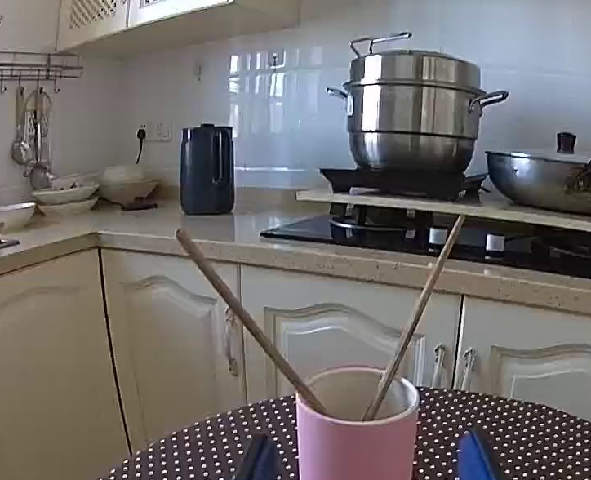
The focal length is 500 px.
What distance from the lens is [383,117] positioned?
0.946 m

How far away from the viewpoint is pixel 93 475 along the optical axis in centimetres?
109.9

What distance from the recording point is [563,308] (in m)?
0.648

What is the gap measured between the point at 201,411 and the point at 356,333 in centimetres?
44.7

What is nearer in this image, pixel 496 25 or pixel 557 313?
pixel 557 313

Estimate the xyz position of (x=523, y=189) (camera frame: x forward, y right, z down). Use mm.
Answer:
(835, 403, -100)

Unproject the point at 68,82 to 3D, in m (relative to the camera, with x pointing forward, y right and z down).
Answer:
(1.564, -0.791, -0.565)

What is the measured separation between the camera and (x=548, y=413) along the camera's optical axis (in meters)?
0.469

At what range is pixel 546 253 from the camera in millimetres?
854

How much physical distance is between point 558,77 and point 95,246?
1175 mm

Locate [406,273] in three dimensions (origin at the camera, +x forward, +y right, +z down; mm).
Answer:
(761, 170, 50)

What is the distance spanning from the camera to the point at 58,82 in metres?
1.525

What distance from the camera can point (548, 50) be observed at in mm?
1086

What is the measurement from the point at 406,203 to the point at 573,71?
2.064ft

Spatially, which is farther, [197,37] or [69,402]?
[197,37]

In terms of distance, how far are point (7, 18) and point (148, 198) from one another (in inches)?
32.61

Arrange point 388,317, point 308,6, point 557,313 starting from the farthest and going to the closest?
point 308,6
point 388,317
point 557,313

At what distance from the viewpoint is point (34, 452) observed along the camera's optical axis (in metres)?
0.939

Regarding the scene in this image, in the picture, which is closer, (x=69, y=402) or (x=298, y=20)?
(x=69, y=402)

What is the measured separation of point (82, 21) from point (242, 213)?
88.1 centimetres

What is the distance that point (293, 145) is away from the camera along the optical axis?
1503 millimetres

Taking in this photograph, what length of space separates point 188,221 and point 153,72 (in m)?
0.815

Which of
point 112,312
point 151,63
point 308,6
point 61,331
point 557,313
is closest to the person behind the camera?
point 557,313
